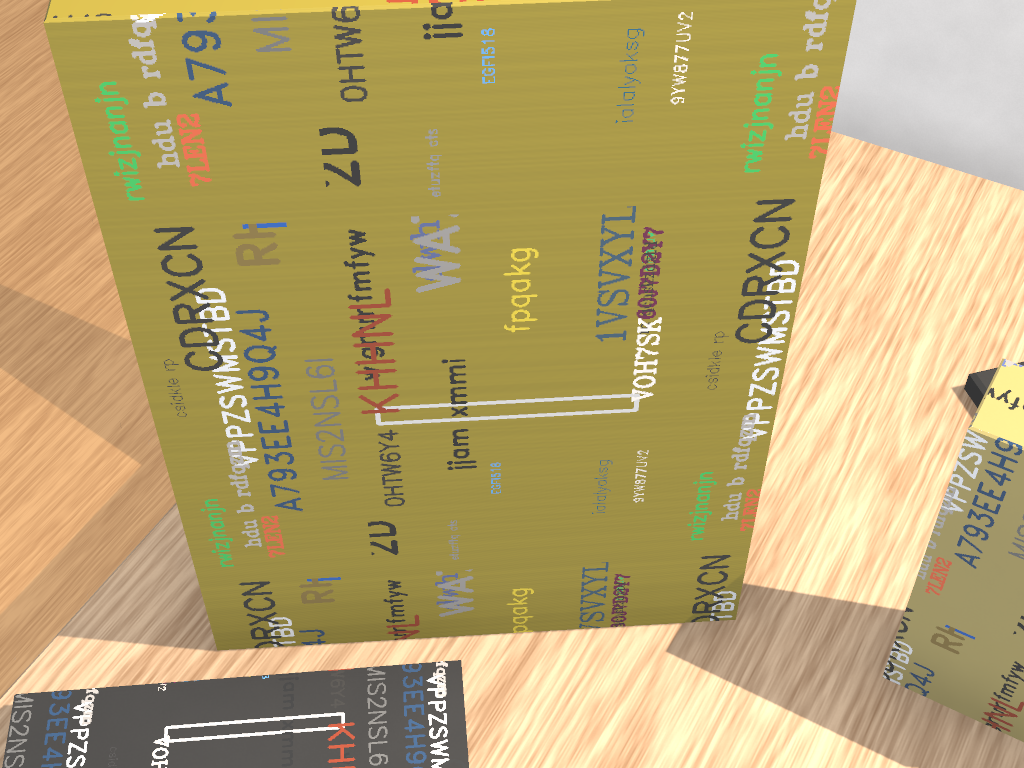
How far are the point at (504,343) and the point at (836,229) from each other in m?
0.347

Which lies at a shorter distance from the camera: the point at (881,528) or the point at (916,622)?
point at (916,622)

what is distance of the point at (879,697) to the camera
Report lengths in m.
0.569

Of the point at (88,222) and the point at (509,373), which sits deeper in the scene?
point at (88,222)

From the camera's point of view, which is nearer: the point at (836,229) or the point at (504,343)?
point at (504,343)

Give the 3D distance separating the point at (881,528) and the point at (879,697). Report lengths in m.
0.084

